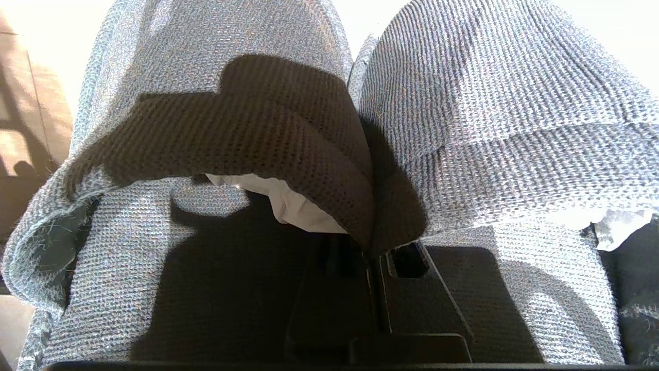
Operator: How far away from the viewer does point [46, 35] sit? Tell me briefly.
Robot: Close to 41.0 centimeters.
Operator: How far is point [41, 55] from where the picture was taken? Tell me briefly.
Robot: It's about 41.8 centimeters away.
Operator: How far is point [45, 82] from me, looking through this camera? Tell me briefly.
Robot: Maybe 43.0 centimeters.
